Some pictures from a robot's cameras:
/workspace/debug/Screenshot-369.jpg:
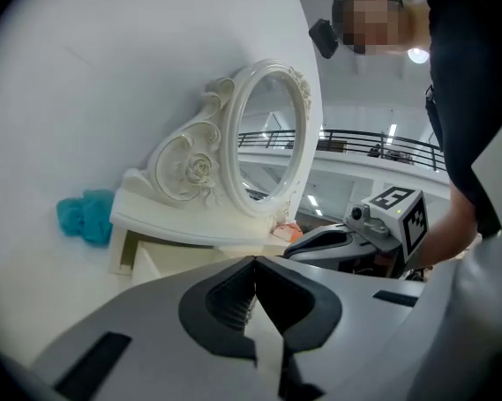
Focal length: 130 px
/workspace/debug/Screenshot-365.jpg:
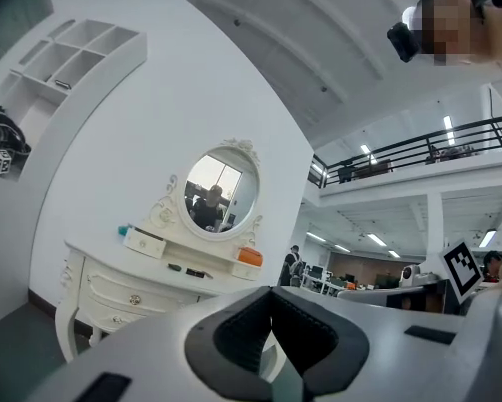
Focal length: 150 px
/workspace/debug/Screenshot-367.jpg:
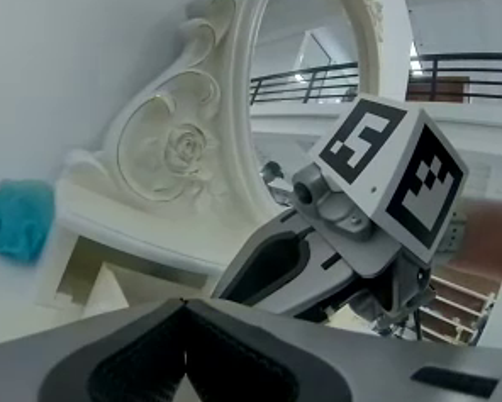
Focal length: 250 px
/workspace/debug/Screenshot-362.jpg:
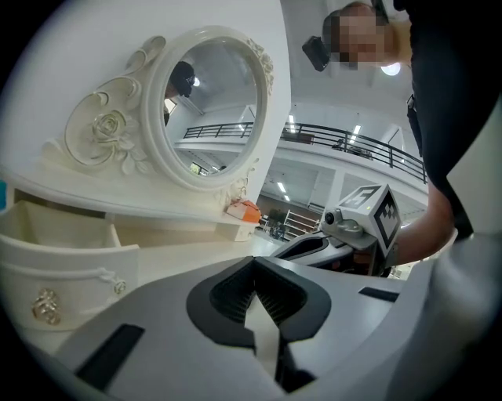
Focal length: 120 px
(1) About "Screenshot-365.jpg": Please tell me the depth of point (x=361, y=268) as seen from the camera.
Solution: 4.59 metres
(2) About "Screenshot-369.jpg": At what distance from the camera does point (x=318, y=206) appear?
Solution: 5.03 metres
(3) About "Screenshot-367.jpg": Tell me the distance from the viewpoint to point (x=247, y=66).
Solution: 0.34 metres
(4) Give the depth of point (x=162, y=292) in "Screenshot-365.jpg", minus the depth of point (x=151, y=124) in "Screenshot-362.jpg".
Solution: 0.24 metres
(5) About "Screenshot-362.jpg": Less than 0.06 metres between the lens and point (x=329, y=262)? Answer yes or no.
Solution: no
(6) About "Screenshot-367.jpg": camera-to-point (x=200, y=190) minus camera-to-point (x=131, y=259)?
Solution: 0.16 metres
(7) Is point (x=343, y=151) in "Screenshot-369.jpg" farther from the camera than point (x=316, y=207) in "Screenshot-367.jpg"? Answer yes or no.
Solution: yes
